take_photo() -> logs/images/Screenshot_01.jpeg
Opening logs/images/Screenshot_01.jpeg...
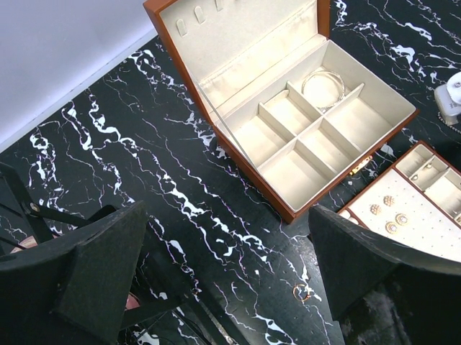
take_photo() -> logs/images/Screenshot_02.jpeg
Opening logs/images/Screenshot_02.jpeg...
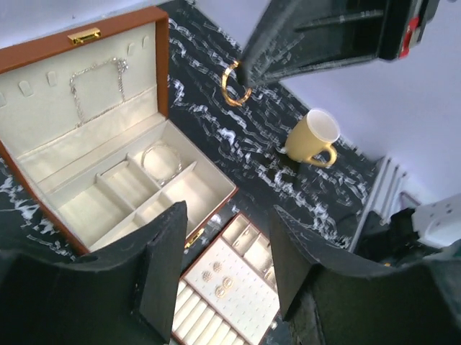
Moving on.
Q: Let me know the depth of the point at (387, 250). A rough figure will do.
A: 540 millimeters
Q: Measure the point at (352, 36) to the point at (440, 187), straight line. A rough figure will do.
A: 801 millimeters
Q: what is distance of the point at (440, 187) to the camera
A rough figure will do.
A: 769 millimeters
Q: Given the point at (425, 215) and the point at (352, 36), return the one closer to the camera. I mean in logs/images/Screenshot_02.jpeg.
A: The point at (352, 36)
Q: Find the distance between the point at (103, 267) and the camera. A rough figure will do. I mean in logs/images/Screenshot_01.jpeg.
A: 101 millimeters
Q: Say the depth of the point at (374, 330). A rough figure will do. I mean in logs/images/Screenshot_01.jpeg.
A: 82 millimeters
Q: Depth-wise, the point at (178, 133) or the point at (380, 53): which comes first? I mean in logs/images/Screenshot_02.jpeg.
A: The point at (380, 53)
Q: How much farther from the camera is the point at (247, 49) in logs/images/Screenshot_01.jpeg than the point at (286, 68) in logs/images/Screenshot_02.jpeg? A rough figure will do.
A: 228 millimeters
